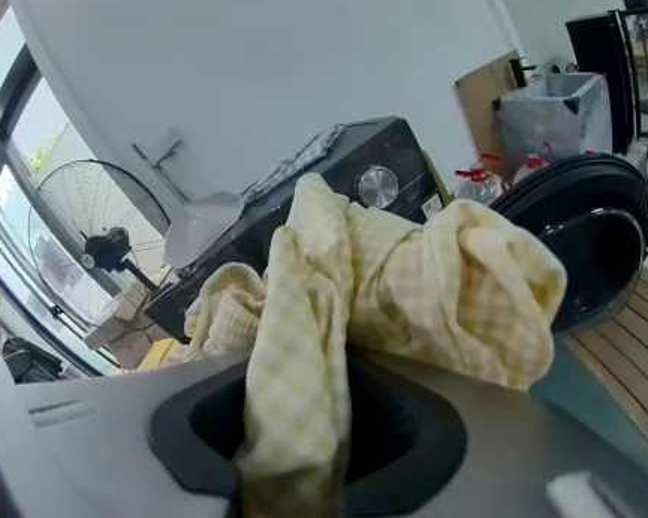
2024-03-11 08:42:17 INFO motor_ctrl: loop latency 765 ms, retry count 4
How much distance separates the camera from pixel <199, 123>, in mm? The distance from the camera to pixel <199, 123> comes out to 797 mm.
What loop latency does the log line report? The log line reports a loop latency of 765 ms.
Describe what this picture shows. A bunched-up piece of fabric is held in front of the camera in a room with a dark washer-like appliance, a fan, a dustpan and some containers by the wall.
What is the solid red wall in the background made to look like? The wall is white, not red.
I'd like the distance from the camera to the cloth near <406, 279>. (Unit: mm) The camera sees the cloth near <406, 279> at a depth of 98 mm.
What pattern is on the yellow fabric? A checked pattern
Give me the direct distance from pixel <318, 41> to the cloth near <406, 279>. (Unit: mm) Measured in 3D, the distance from pixel <318, 41> to the cloth near <406, 279> is 1106 mm.
